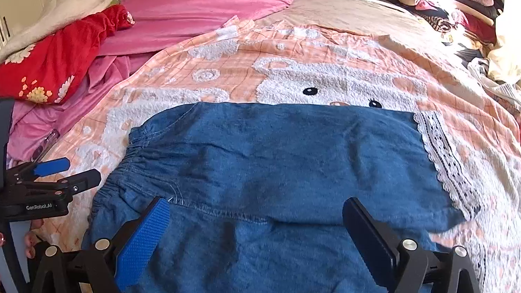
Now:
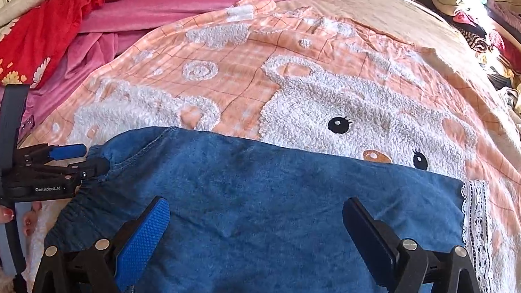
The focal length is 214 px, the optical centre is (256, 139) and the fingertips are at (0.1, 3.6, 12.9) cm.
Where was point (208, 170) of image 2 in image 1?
[228, 120]
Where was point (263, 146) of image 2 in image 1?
[262, 105]
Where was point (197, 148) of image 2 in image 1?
[219, 110]
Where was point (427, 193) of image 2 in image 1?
[380, 118]
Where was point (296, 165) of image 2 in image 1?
[284, 110]
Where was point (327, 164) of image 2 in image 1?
[305, 107]
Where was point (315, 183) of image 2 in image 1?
[298, 119]
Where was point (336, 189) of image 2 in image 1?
[313, 120]
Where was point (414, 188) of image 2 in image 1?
[369, 115]
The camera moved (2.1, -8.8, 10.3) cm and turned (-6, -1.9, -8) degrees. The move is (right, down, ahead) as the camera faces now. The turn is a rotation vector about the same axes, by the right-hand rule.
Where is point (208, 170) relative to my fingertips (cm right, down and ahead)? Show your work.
In image 1: (228, 120)
Lens distortion: small
Corrected for the turn = (228, 120) rotated by (6, 1.9, 8) degrees = (239, 94)
Disparity in y = 94 - 170 = -76 px
Pixels from centre = 94 - 139 = -45 px
Depth = (focal length · move down - pixels from centre · move ahead) / disparity = (214 · (-8.8) - (-45) · 10.3) / (-76) = (-1883.2 - (-463.5)) / (-76) = -1419.7 / (-76) = 18.7 cm
Right of the camera = (x - centre x) · depth / focal length = (208 - 256) · 18.7 / 214 = -4.2 cm
Down from the camera = (y - centre y) · depth / focal length = (170 - 139) · 18.7 / 214 = 2.7 cm
From the fingertips = (right, down, depth) - fingertips = (-4.2, 2.7, 18.7) - (0.1, 3.6, 12.9) = (-4.3, -0.9, 5.8) cm
Would the fingertips close on that exact spot? no
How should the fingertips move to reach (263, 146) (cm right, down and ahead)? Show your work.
In image 1: (262, 105)
Lens distortion: small
Corrected for the turn = (262, 105) rotated by (6, 1.9, 8) degrees = (276, 83)
Disparity in y = 83 - 146 = -63 px
Pixels from centre = 83 - 139 = -56 px
Depth = (focal length · move down - pixels from centre · move ahead) / disparity = (214 · (-8.8) - (-56) · 10.3) / (-63) = (-1883.2 - (-576.8)) / (-63) = -1306.4 / (-63) = 20.7 cm
Right of the camera = (x - centre x) · depth / focal length = (263 - 256) · 20.7 / 214 = 0.7 cm
Down from the camera = (y - centre y) · depth / focal length = (146 - 139) · 20.7 / 214 = 0.7 cm
From the fingertips = (right, down, depth) - fingertips = (0.7, 0.7, 20.7) - (0.1, 3.6, 12.9) = (0.6, -2.9, 7.8) cm
Would the fingertips close on that exact spot? no
